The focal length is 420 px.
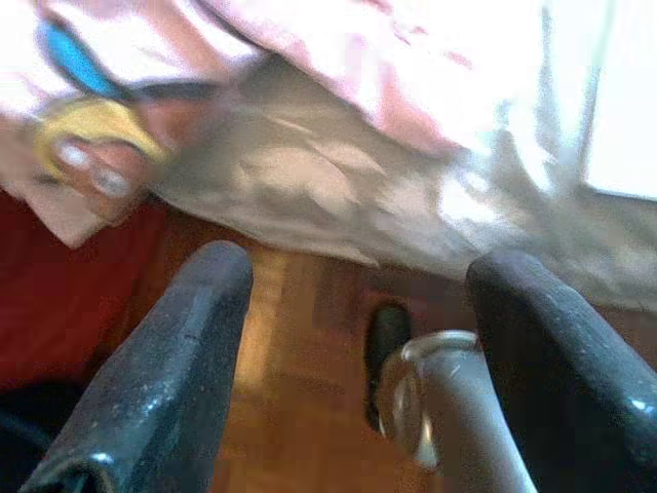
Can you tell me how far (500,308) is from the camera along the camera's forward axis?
8.6 cm

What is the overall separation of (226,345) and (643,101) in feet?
0.902

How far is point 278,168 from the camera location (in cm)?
27.4

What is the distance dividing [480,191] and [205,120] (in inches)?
6.73

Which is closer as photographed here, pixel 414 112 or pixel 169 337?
pixel 169 337

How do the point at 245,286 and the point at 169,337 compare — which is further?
the point at 245,286

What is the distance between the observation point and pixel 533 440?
7.3 cm

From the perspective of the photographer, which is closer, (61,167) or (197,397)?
(197,397)

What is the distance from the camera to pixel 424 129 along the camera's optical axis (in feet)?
0.765

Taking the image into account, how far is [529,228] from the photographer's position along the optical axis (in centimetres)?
26.5

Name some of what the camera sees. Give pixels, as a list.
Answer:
- silver leg [452, 412]

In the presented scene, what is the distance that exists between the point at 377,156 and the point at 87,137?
15.7cm

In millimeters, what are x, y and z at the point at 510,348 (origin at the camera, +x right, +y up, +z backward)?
(36, -20, -81)

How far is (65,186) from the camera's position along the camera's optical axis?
0.224m

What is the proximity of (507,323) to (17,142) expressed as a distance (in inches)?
9.71

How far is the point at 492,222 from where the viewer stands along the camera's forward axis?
26.8 centimetres

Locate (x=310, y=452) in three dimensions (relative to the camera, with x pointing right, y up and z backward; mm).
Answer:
(-32, -341, -676)

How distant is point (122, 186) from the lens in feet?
0.755
